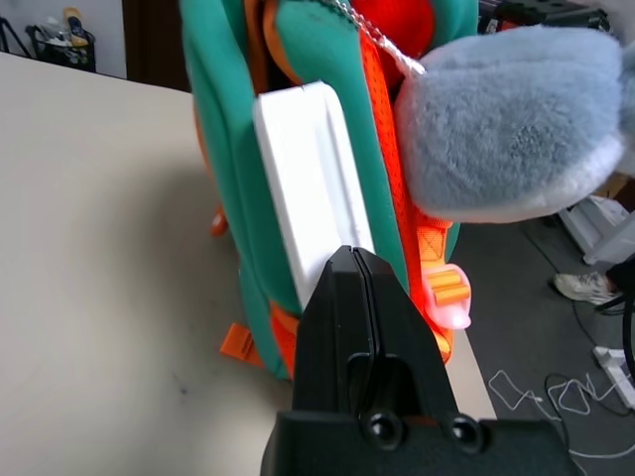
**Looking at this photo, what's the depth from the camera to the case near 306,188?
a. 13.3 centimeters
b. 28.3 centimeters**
a.

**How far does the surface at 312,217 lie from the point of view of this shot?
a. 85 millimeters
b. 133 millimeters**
b.

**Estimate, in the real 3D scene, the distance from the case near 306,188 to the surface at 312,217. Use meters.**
0.010 meters.

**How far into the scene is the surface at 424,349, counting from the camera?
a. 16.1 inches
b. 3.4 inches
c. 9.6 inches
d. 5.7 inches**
b.

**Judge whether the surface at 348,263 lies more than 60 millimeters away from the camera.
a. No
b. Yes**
b.

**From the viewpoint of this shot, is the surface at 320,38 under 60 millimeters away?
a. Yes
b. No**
b.

